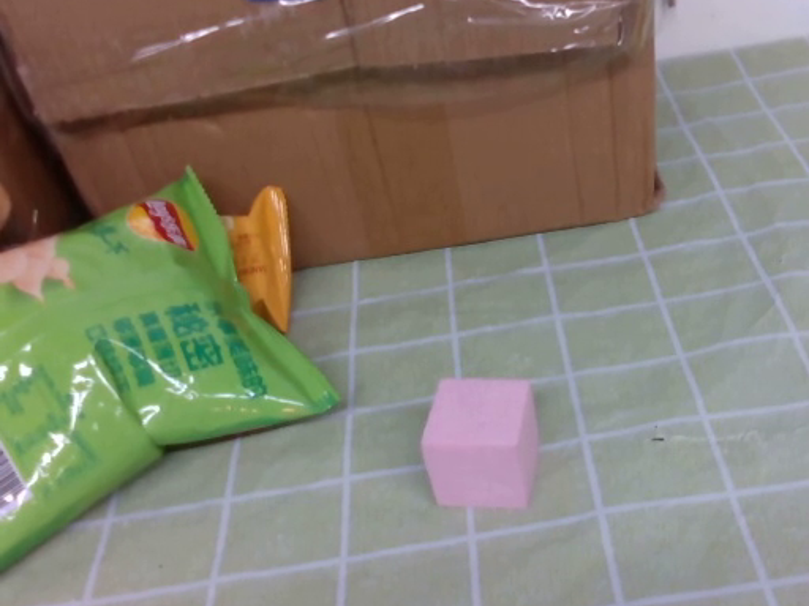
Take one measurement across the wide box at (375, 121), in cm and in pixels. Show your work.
True size ≈ 29.0 cm
Edge pixels: (45, 121), (653, 121)
Size in the image = 653 - 45 = 608 px
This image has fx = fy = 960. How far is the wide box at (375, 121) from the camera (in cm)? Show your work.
Distance = focal length · true size / size in the image = 960 · 29.0 / 608 = 45.8 cm
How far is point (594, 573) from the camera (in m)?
0.351
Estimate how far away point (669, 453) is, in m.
0.390
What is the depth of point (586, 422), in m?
0.409
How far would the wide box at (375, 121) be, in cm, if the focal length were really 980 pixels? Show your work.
Distance = focal length · true size / size in the image = 980 · 29.0 / 608 = 46.7 cm
